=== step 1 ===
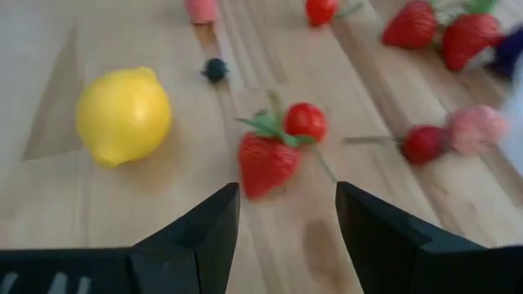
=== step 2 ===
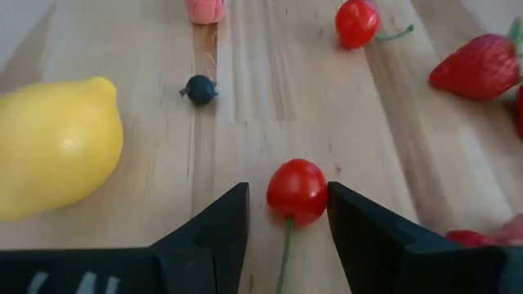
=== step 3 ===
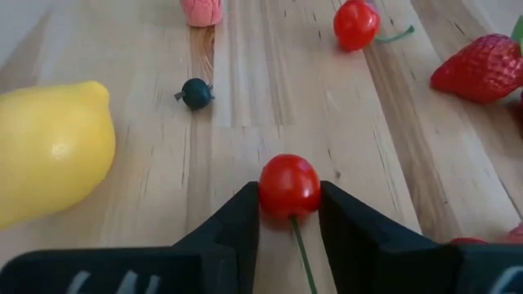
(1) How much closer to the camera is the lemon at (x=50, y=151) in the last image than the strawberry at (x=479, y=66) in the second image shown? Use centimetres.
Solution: 4.0
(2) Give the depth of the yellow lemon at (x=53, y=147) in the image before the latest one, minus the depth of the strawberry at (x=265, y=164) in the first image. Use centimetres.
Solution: -3.9
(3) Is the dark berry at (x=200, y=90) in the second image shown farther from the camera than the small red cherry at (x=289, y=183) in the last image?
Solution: Yes
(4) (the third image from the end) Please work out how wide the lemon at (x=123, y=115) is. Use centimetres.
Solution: 4.5
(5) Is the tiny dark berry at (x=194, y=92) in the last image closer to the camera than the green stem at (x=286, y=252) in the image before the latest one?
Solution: No
